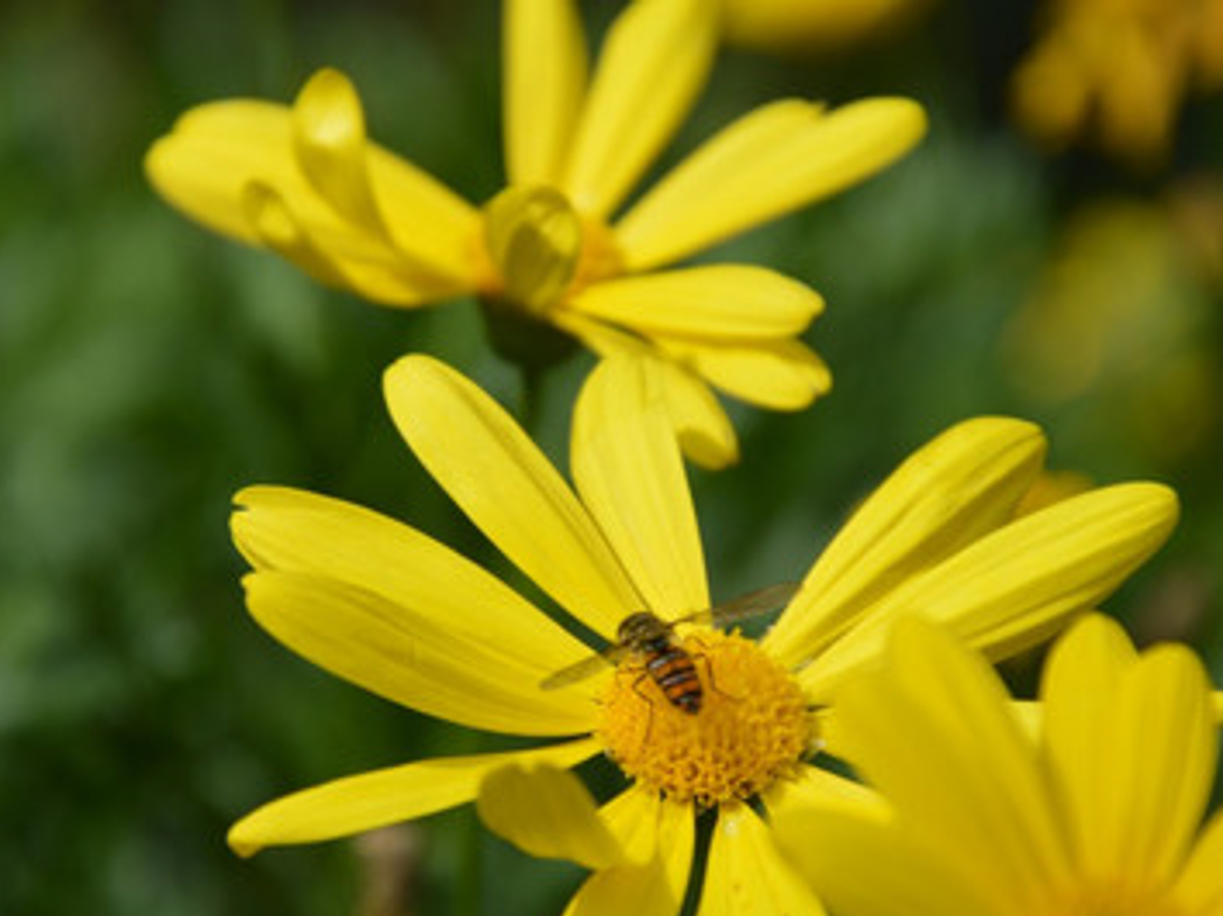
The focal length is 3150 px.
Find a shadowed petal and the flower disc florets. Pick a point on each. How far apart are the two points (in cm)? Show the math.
Shadowed petal: pixel (1020, 578), depth: about 18.5 cm
Flower disc florets: pixel (713, 734), depth: about 19.0 cm
Difference across the image: about 2.0 cm
Depth difference = 19.0 - 18.5 = 0.5 cm
Distance = sqrt(difference across the image^2 + depth difference^2) = sqrt(2.0^2 + 0.5^2) = 2.1 cm
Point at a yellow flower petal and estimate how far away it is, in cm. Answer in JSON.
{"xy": [385, 796], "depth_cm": 17.6}
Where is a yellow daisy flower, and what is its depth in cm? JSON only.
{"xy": [623, 710], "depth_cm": 19.3}
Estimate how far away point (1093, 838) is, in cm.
17.0
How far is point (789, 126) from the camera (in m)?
0.220
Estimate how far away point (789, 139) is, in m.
0.219
